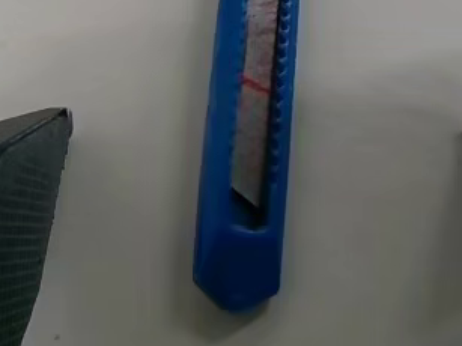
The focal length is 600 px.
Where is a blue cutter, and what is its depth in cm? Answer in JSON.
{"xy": [237, 267], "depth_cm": 8.8}
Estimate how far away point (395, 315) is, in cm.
9.3
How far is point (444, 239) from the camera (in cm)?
9.8
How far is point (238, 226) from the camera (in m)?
0.089
